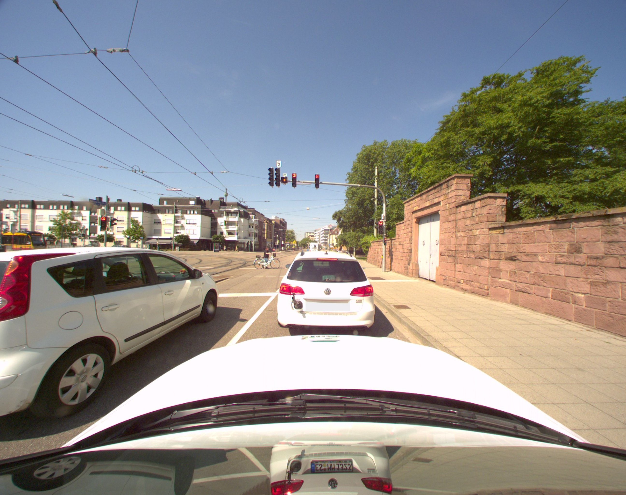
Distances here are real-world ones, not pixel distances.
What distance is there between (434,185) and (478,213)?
115 inches

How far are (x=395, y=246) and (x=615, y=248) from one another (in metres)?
10.4

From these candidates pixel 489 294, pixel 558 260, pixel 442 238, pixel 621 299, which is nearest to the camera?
pixel 621 299

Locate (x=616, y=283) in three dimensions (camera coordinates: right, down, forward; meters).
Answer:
(4.67, 0.58, 3.65)

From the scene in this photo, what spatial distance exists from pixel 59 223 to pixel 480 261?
77.3 m

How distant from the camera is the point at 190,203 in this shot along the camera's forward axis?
68134 millimetres

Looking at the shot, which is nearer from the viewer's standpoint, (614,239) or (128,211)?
(614,239)

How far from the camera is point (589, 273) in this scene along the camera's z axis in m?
4.01

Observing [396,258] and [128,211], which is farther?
[128,211]

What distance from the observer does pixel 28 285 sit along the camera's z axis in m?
2.01

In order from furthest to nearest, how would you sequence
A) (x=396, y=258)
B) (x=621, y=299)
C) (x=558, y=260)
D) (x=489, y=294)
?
(x=396, y=258)
(x=489, y=294)
(x=558, y=260)
(x=621, y=299)

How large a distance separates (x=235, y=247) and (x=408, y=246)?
65.9 m

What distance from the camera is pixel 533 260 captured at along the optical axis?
5113 mm

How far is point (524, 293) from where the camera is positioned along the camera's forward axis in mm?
5305

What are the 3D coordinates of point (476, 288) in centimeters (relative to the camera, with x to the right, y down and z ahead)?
(462, 122, 681)

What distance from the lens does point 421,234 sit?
11184mm

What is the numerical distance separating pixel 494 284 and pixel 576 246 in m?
2.24

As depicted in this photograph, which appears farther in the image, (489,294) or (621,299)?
(489,294)

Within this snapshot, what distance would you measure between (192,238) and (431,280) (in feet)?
216

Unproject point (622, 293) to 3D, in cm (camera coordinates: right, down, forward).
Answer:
(465, 70, 357)

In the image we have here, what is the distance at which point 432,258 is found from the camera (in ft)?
32.9

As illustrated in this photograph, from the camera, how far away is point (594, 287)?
13.0 feet

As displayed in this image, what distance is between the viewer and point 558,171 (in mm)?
11514
